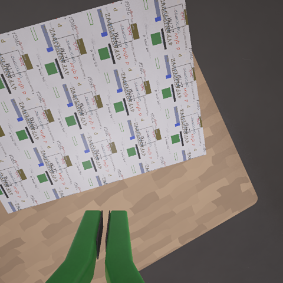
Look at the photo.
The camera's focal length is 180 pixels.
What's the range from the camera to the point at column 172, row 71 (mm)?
224 millimeters or so.

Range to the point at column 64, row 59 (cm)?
About 19.6 centimeters.

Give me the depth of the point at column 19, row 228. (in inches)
9.6 inches, roughly.

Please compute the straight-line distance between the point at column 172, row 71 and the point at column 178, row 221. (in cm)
approx 23.1 centimeters

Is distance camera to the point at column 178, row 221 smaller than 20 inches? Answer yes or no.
Yes.

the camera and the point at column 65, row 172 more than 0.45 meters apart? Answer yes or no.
No.

